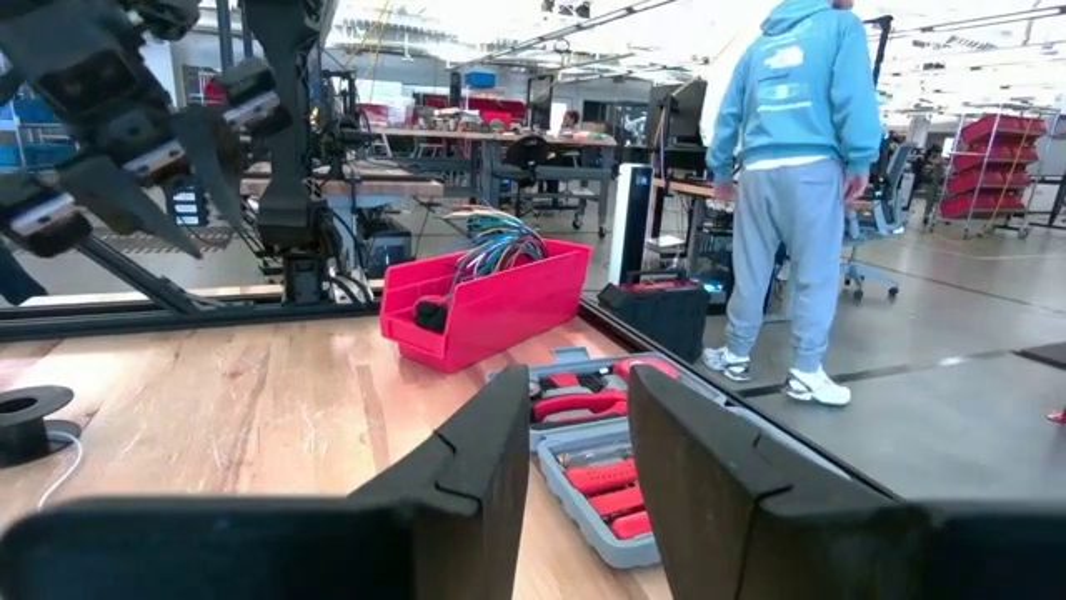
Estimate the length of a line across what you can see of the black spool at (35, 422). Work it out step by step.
True size ≈ 5.4 cm
Edges: (30, 389), (42, 458)
Apparent size = sqrt((42 - 30)^2 + (458 - 389)^2) = 70 px
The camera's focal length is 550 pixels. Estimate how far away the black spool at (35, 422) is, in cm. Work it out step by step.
Depth = focal length * true size / apparent size = 550 * 5.4 / 70 = 42.4 cm
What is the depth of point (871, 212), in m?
3.329
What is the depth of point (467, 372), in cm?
57.1
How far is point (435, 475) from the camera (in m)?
0.062
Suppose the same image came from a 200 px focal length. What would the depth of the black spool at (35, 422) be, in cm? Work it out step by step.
Depth = focal length * true size / apparent size = 200 * 5.4 / 70 = 15.4 cm
